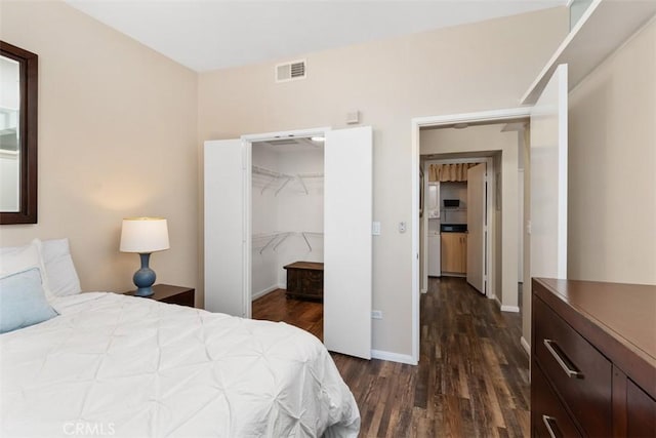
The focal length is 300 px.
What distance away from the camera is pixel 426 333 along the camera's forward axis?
3.23 meters

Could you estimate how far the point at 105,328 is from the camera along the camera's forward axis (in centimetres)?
149

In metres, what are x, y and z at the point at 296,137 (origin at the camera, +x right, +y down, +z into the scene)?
(-0.32, -0.82, 3.07)

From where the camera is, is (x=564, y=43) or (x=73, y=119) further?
(x=73, y=119)

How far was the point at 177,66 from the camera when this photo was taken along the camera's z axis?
3.17 m

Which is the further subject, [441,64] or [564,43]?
[441,64]

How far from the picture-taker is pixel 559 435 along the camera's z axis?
39.0 inches

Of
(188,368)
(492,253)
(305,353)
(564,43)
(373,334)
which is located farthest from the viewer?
(492,253)

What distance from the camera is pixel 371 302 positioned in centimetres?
269

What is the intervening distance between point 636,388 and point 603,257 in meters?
1.44

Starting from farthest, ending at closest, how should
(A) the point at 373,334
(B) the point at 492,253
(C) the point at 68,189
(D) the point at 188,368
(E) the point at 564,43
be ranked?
(B) the point at 492,253 → (A) the point at 373,334 → (C) the point at 68,189 → (E) the point at 564,43 → (D) the point at 188,368

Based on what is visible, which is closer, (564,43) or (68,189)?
(564,43)

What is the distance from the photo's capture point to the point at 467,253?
18.1ft

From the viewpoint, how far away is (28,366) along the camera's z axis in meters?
1.10

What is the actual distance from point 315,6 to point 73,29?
182 cm

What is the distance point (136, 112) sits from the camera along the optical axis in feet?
9.04

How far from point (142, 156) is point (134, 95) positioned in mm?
535

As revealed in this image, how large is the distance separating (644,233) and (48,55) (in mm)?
3668

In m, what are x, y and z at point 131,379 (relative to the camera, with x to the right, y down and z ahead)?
(-0.67, 0.54, 1.03)

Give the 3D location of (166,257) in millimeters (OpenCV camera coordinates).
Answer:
(-1633, 394, 3074)

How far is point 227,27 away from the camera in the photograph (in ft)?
8.37

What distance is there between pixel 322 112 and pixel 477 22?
145cm

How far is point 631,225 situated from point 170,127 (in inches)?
142
